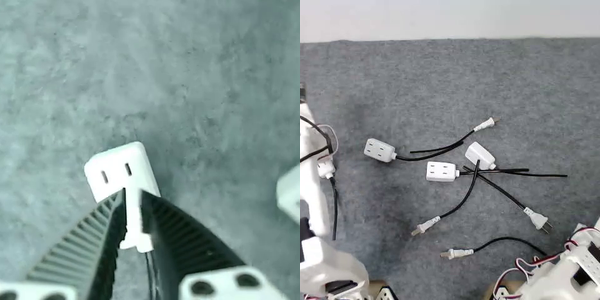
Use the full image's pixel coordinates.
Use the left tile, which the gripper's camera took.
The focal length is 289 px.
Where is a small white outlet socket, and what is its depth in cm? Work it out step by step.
Pixel: (122, 174)
Opposite edges: (110, 148), (146, 251)
Apparent size = √((146 - 110)² + (251 - 148)²) = 109 px
Actual size ≈ 5.6 cm
Depth = focal length × actual size / apparent size = 289 × 5.6 / 109 = 14.8 cm
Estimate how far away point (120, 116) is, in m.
0.16
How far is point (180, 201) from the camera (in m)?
0.16
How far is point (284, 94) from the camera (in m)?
0.16
